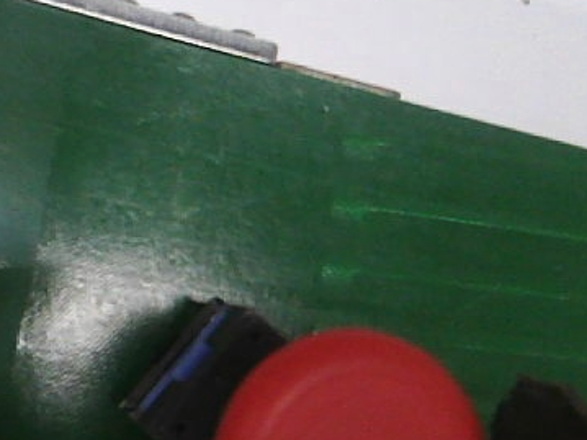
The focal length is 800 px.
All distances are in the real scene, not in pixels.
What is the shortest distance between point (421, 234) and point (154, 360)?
0.232 ft

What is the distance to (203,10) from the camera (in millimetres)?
256

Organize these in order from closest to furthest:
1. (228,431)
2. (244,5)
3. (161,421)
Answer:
(228,431)
(161,421)
(244,5)

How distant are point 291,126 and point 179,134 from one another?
2.7 centimetres

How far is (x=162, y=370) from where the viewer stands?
157mm

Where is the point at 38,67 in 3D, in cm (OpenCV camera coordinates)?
(-5.4, -3.2, 16.8)

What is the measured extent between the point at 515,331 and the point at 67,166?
0.115m

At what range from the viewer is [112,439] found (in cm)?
16.6

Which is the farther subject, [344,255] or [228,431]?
[344,255]

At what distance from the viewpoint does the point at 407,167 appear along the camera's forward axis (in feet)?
0.643

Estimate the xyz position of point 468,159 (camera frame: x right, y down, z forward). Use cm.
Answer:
(4.3, -1.5, 20.2)

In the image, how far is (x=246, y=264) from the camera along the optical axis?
180 millimetres

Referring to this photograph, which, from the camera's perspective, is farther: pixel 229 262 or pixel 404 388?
pixel 229 262

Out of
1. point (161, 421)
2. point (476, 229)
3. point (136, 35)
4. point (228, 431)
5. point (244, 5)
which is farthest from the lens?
point (244, 5)

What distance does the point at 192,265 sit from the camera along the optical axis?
0.176 m

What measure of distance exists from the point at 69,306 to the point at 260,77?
67 mm

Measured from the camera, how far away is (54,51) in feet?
0.557

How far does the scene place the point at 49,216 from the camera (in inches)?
6.55

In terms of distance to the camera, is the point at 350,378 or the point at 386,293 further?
the point at 386,293

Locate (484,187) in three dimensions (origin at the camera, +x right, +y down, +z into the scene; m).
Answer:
(0.047, -0.008, 0.203)

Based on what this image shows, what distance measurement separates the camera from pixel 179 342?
0.163 metres

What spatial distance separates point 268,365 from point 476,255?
0.312 feet
